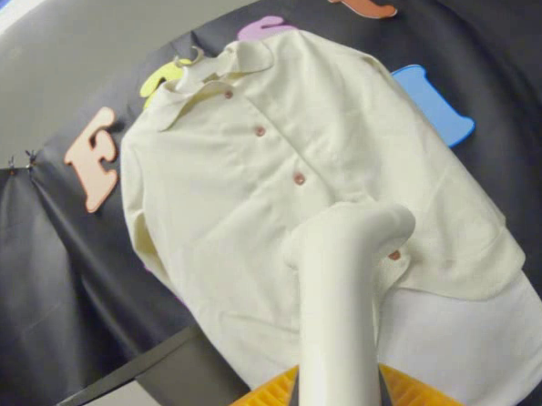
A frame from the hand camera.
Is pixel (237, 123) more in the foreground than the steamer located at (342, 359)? no
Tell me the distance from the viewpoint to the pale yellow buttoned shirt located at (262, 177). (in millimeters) Around 384 millimeters.
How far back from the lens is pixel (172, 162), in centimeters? 42.7 centimeters or so.
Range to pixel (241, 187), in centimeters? Depth: 38.7 centimeters.
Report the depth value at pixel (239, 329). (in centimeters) 33.1 centimeters, roughly.
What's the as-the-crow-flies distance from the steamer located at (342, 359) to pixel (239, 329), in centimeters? About 27.1 centimeters.
